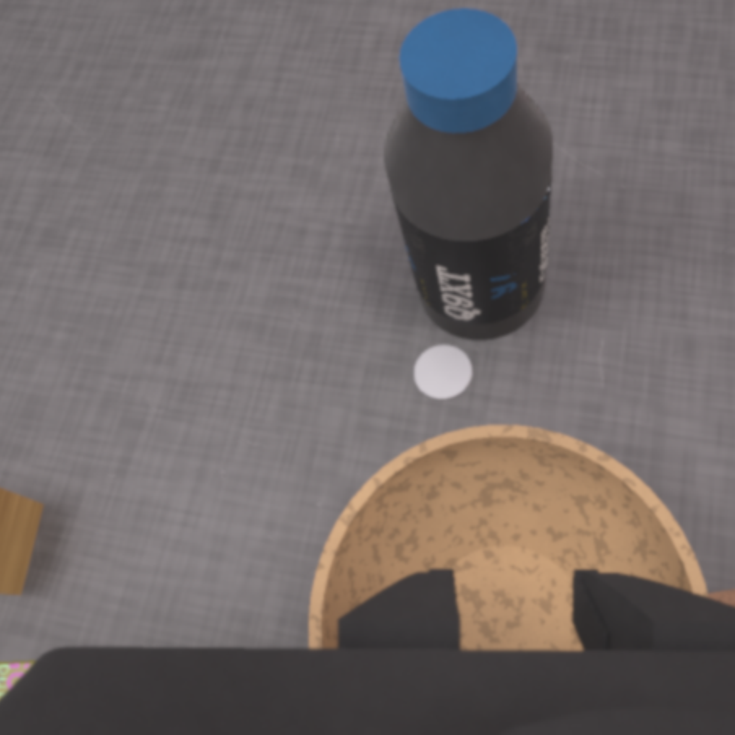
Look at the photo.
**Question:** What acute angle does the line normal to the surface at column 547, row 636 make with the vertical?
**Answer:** 0°

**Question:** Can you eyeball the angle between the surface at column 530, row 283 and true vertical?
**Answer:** 0°

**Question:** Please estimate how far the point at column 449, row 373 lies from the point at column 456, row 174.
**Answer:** 9.9 cm

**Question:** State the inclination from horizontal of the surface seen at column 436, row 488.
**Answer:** 61°

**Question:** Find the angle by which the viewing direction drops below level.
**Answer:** 66°

